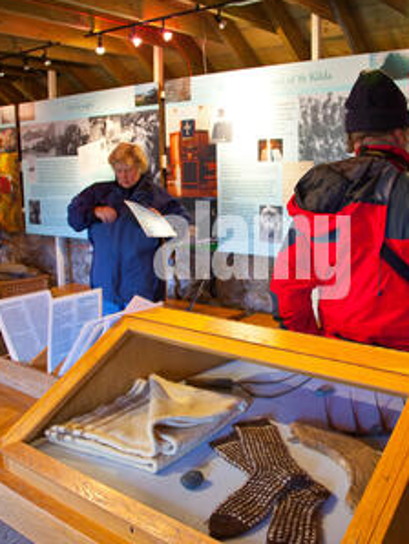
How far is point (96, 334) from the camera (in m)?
1.460
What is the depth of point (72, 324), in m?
1.695
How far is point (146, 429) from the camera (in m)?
1.085
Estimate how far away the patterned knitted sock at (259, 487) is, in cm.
96.1
